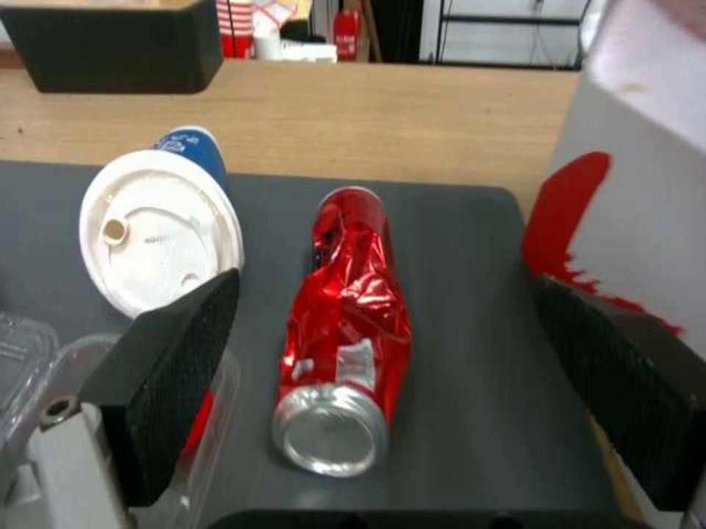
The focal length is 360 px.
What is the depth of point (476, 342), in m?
0.240
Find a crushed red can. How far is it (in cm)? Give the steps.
Location: (349, 331)
Edges: (288, 322), (410, 342)
Size in pixels = sqrt((410 - 288)^2 + (342 - 322)^2) = 124 px
Physical size: about 7.0 cm
Distance from the camera = focal length * physical size / size in pixels = 360 * 7.0 / 124 = 20.3 cm
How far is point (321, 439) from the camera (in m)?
0.178
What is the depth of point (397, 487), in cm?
18.7
